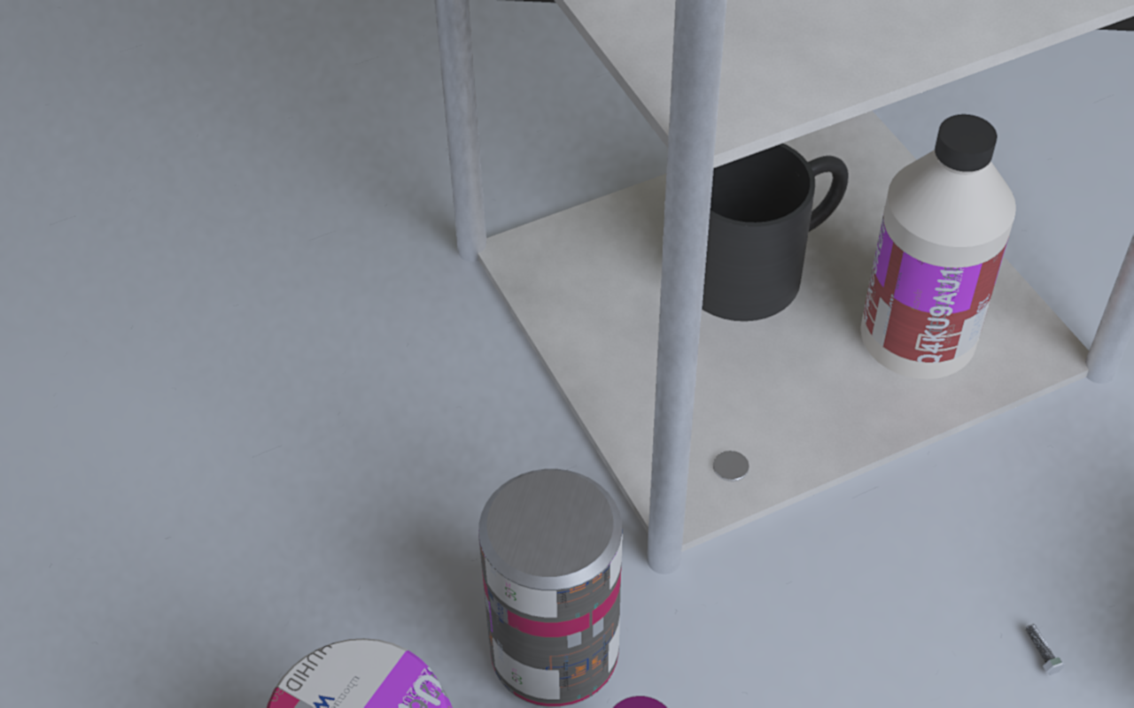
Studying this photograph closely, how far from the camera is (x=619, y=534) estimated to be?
0.737 m

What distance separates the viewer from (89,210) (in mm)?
1038

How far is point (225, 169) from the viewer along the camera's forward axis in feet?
3.477

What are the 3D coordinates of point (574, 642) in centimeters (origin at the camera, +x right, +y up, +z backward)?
(0.4, -13.6, -76.0)

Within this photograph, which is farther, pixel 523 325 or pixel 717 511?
pixel 523 325

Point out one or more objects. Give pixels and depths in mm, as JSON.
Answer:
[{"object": "coin", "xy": [731, 465], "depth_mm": 895}, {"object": "can", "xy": [552, 585], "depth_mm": 720}]

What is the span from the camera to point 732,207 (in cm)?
98.9

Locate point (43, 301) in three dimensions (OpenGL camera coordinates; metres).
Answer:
(-0.320, 0.032, -0.989)

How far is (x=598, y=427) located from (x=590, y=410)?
0.013 m

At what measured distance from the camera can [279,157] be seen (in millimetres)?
1066

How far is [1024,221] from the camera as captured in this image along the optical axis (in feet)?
3.353

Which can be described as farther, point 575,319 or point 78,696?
point 575,319

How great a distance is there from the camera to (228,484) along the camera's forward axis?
35.48 inches

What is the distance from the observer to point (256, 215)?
1.033 meters

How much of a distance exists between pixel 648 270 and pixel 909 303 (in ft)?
0.566

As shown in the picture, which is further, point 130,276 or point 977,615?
point 130,276

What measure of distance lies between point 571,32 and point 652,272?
0.240 metres

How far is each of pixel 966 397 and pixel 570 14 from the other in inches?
14.26
